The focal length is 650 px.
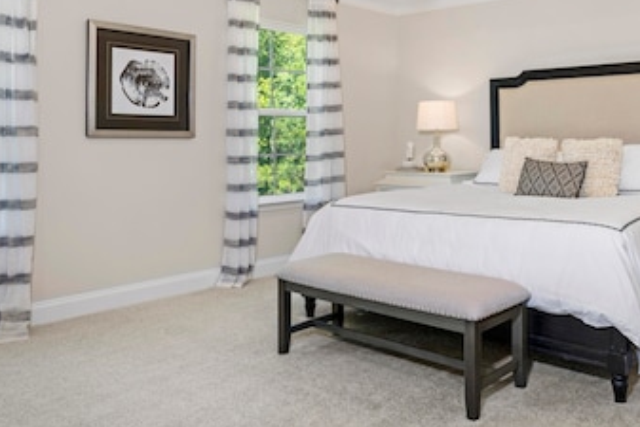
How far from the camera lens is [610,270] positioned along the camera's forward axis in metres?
2.57

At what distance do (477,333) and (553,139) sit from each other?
2509mm

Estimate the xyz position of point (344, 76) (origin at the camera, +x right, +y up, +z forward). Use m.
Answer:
(0.23, 1.22, 5.70)

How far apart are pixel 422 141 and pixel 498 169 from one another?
54.1 inches

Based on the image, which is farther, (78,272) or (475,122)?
(475,122)

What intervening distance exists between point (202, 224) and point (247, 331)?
1310mm

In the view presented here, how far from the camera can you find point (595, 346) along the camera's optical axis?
2.69 meters

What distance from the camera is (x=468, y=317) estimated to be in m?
2.50

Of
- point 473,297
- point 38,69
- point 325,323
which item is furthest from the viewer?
point 38,69

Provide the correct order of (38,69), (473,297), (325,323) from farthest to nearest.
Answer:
(38,69)
(325,323)
(473,297)

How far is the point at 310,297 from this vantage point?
329 cm

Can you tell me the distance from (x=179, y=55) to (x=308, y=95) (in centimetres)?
114

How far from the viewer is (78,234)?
4.31m

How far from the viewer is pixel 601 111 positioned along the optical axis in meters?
4.66

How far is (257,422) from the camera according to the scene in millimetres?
2612

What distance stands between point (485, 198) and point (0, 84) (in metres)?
2.80

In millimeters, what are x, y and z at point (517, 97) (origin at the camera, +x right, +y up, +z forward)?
(1656, 972, 5184)

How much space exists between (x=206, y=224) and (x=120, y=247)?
0.64 meters

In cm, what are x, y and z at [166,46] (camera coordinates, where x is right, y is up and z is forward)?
(-103, 115, 455)

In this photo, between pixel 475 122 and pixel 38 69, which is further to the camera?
pixel 475 122

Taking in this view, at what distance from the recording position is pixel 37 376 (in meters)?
3.27

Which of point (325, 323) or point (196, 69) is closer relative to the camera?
point (325, 323)

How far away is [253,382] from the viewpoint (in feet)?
9.94
